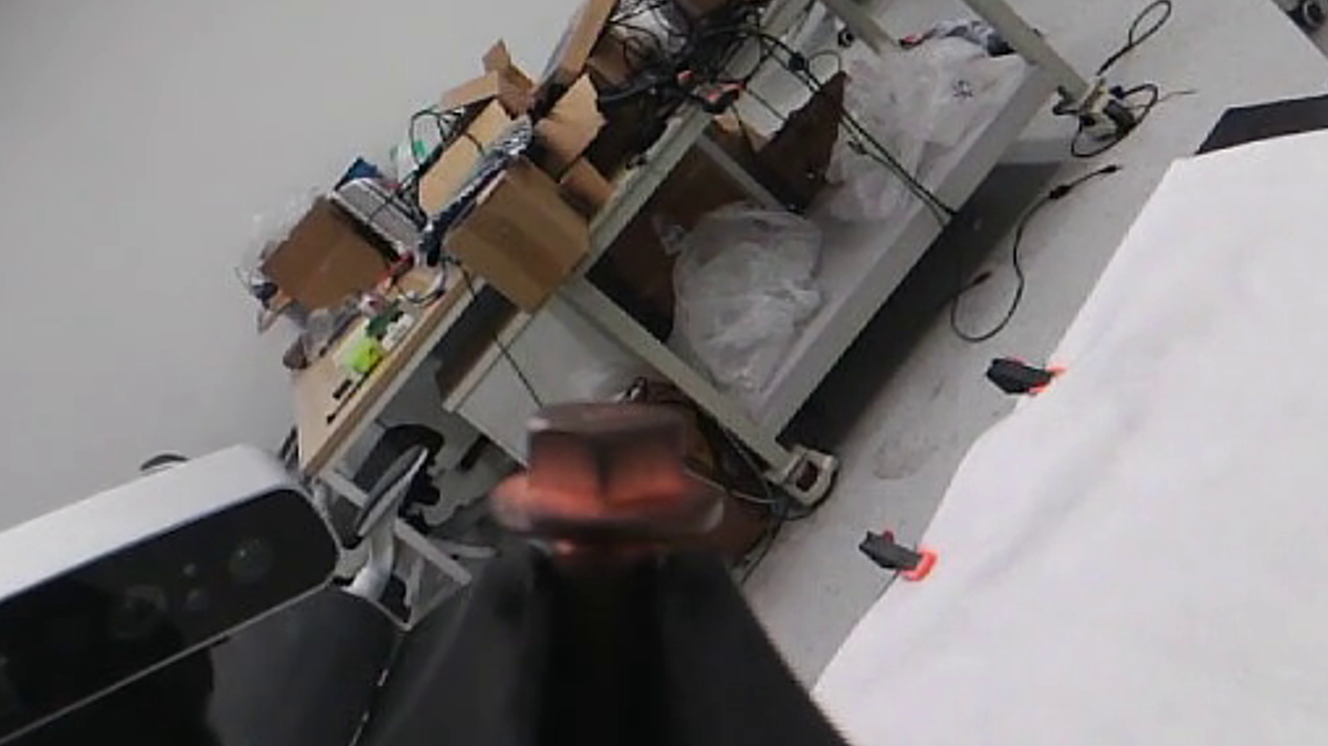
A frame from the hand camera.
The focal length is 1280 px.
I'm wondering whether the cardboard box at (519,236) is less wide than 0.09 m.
No.
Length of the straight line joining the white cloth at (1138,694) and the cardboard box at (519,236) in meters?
1.94 m.
